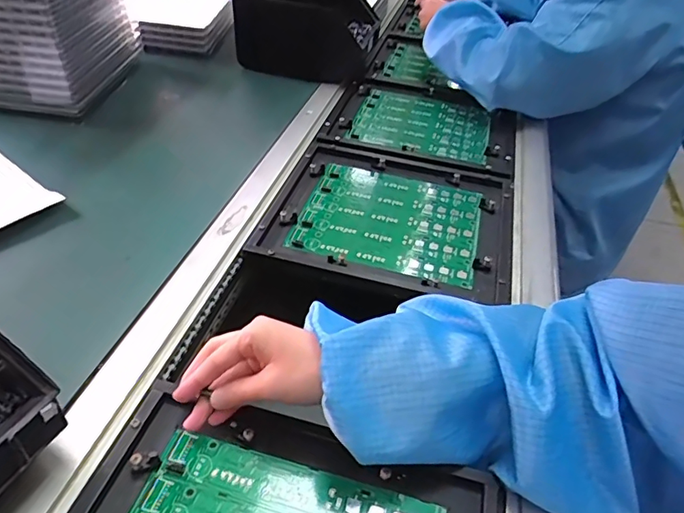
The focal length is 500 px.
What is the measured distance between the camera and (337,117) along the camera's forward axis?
75.2cm

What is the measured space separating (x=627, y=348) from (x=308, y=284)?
0.966 feet

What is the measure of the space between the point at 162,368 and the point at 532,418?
11.37 inches

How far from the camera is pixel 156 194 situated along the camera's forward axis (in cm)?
58.7

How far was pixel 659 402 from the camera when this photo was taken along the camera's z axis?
317mm

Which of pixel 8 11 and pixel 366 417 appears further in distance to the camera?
pixel 8 11

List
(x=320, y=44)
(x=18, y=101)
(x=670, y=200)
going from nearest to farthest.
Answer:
1. (x=18, y=101)
2. (x=320, y=44)
3. (x=670, y=200)

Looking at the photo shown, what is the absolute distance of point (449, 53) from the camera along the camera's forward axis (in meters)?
0.74

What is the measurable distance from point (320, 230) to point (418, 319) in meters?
0.22

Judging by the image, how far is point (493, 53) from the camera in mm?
719

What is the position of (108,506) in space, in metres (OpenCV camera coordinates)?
(-0.154, 0.165, 0.333)

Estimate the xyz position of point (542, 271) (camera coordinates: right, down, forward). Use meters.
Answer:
(0.200, 0.015, 0.503)

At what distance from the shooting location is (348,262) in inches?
20.44

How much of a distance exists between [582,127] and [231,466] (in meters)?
0.76

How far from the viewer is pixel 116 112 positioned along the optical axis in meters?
0.71

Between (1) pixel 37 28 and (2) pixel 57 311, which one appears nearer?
(2) pixel 57 311

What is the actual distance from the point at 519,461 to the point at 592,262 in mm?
757

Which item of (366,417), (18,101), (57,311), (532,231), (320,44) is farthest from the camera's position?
(320,44)

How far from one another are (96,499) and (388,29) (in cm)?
99.8

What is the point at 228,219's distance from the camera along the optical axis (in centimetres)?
55.5

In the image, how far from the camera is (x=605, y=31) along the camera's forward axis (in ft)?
2.35

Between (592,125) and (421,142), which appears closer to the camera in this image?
(421,142)

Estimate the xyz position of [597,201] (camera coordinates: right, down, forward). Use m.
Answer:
(0.468, -0.101, 0.925)
